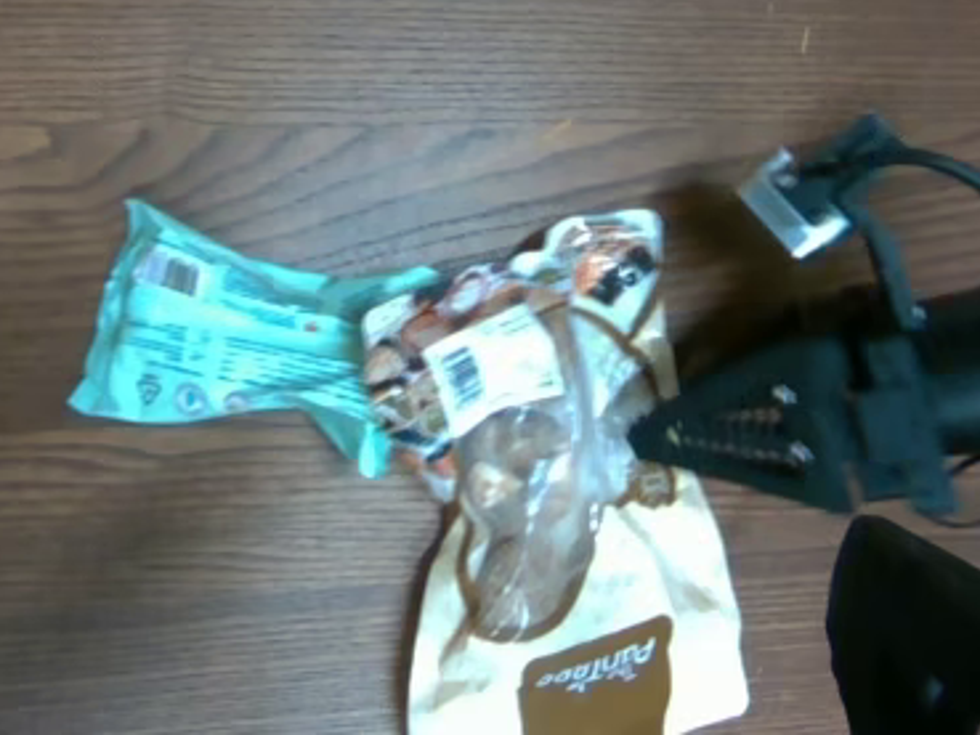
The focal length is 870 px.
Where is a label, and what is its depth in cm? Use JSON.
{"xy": [492, 362], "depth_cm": 35.4}
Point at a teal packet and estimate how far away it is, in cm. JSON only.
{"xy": [227, 335], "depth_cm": 32.7}
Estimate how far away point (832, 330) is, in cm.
30.8
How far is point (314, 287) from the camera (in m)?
0.356
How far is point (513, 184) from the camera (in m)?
0.380
